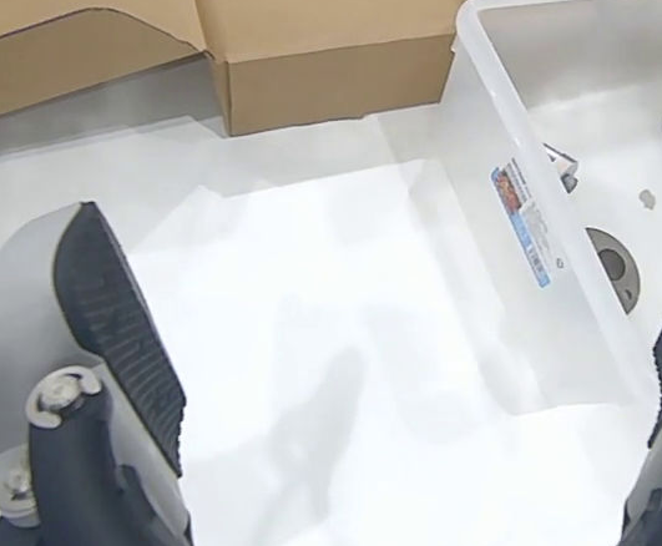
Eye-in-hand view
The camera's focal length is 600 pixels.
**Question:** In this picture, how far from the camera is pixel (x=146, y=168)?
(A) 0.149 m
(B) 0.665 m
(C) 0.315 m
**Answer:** (C)

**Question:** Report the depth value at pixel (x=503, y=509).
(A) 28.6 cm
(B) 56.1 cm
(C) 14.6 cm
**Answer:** (A)

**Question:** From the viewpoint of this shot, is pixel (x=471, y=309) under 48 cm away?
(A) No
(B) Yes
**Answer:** (B)

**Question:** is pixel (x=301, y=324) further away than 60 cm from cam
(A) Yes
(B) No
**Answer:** (B)

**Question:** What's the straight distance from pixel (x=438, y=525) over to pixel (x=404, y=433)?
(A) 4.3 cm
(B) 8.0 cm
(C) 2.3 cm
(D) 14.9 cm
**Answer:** (A)

